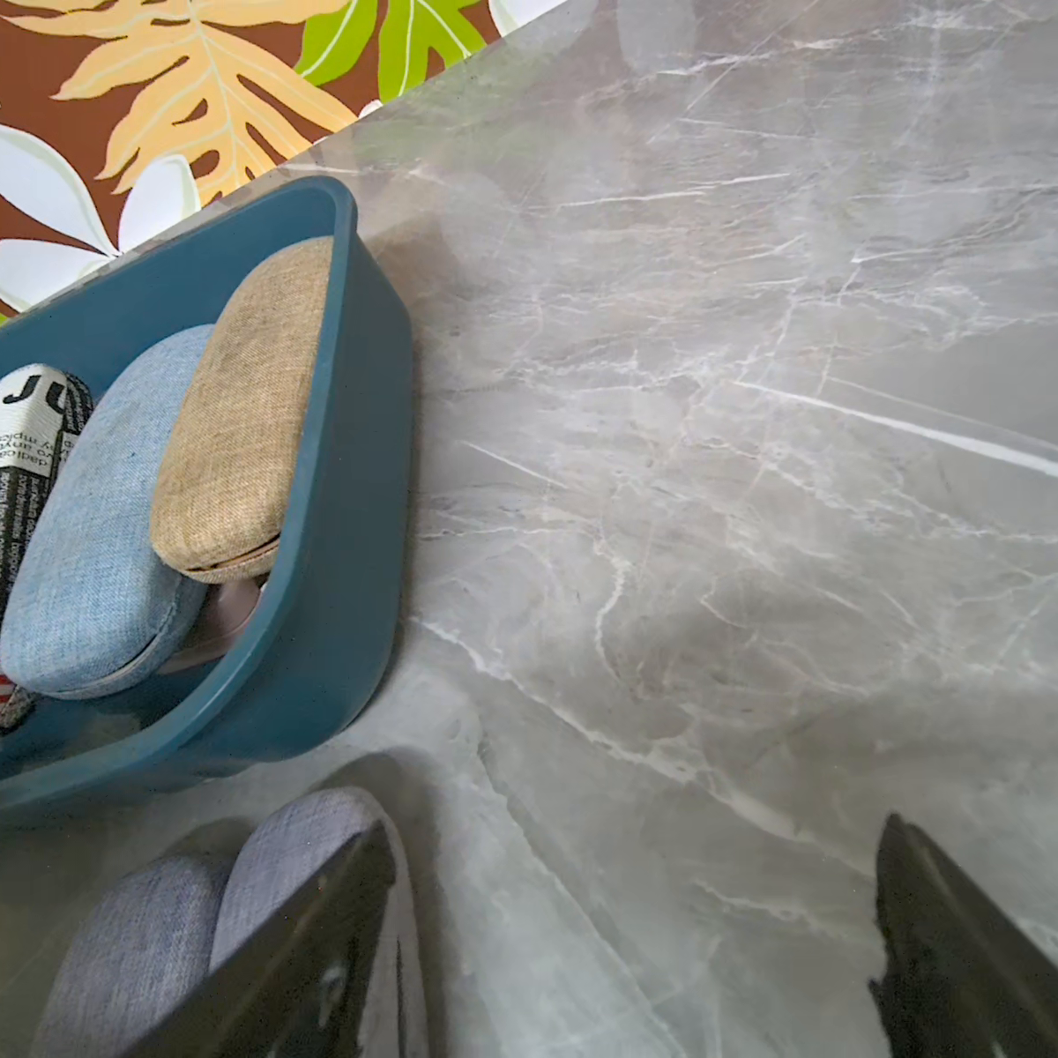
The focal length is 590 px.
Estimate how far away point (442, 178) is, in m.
0.384
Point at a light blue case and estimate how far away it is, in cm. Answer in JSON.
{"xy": [102, 611], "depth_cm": 19.4}
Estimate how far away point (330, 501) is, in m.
0.187
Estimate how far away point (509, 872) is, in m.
0.182
